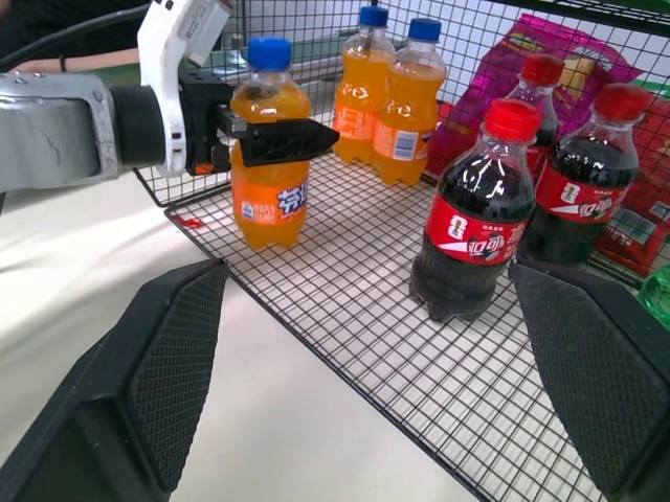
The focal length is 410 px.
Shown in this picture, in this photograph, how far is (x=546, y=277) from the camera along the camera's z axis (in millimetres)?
85

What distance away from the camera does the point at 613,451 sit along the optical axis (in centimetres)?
6.6

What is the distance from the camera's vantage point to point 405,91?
0.402 m

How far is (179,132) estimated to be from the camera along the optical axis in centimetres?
24.4

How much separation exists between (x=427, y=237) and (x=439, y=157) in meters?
0.219

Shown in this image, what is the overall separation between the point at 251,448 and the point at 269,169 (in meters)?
0.181

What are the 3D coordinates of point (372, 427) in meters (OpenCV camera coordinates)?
(0.025, 0.107, 0.247)

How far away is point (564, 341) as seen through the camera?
0.078 meters

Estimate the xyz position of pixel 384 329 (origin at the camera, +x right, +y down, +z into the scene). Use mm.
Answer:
(41, 59, 307)

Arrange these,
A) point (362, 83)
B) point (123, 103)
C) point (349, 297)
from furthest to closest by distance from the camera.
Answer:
point (362, 83)
point (349, 297)
point (123, 103)

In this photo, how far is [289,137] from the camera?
0.894 ft

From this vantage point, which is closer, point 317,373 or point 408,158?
point 317,373

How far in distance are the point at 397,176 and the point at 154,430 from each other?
1.377 feet

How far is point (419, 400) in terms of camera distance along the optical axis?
0.264 m

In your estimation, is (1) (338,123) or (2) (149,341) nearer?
(2) (149,341)

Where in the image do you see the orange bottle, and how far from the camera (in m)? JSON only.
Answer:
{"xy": [270, 200], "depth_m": 0.313}

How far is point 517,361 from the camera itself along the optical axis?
293 mm

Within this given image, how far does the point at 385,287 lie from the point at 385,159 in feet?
0.545

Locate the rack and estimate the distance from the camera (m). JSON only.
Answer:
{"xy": [440, 386], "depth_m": 0.272}
